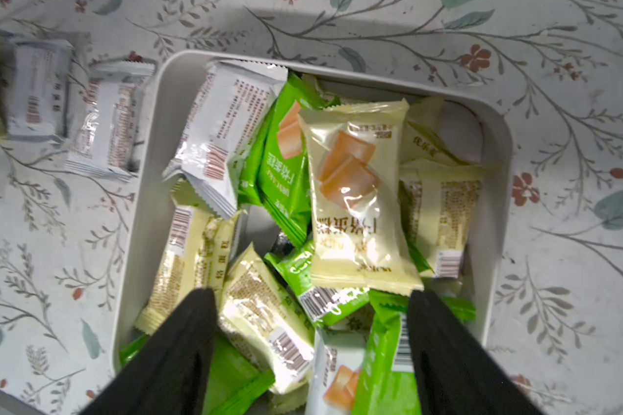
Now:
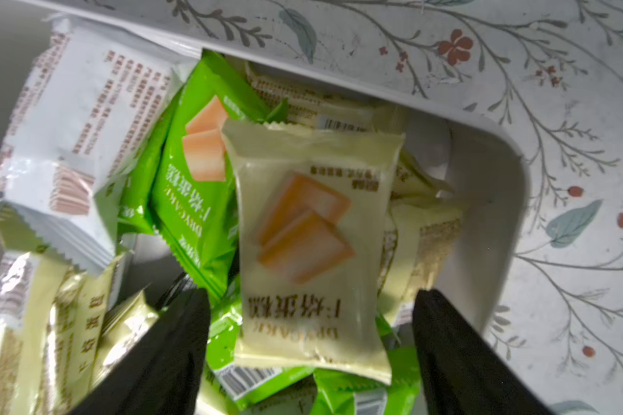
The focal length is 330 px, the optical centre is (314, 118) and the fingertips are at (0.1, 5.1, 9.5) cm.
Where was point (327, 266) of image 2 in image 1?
[364, 193]
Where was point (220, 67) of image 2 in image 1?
[298, 83]
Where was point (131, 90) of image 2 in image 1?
[247, 101]
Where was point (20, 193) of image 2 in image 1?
[189, 165]
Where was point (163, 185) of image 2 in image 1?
[265, 168]
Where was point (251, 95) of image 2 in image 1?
[318, 99]
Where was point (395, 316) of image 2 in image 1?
[436, 262]
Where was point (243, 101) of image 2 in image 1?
[311, 99]
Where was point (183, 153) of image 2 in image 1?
[277, 143]
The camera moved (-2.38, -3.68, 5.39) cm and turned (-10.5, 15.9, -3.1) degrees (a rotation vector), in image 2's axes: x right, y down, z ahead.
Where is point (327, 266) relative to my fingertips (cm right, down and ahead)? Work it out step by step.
Same point in image 1: (364, 193)
Lens distortion: small
With the camera's turn undone = (364, 193) rotated by (10.5, -15.9, 3.1) degrees = (269, 131)
Disparity in y = 131 - 266 = -135 px
Pixels from centre = 131 - 118 = 13 px
Depth = (focal length * move down - pixels from centre * move ahead) / disparity = (330 * (-3.68) - 13 * 5.39) / (-135) = (-1214.4 - 70.07) / (-135) = -1284.47 / (-135) = 9.5 cm
Right of the camera: about 0.4 cm
Down from the camera: about 4.0 cm
Offset = (right, down, depth) - fingertips = (0.4, 4.0, 9.5) - (0.1, 5.1, 9.5) = (0.3, -1.1, 0.0) cm
Between the fingers? yes
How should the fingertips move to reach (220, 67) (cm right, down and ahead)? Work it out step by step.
Same point in image 1: (298, 83)
Lens distortion: small
With the camera's turn undone = (298, 83) rotated by (10.5, -15.9, 3.1) degrees = (204, 12)
Disparity in y = 12 - 67 = -55 px
Pixels from centre = 12 - 118 = -106 px
Depth = (focal length * move down - pixels from centre * move ahead) / disparity = (330 * (-3.68) - (-106) * 5.39) / (-55) = (-1214.4 - (-571.34)) / (-55) = -643.06 / (-55) = 11.7 cm
Right of the camera = (x - centre x) * depth / focal length = (220 - 314) * 11.7 / 330 = -3.3 cm
Down from the camera = (y - centre y) * depth / focal length = (67 - 118) * 11.7 / 330 = -1.8 cm
Offset = (right, down, depth) - fingertips = (-3.3, -1.8, 11.7) - (0.1, 5.1, 9.5) = (-3.4, -6.9, 2.2) cm
Between the fingers? no
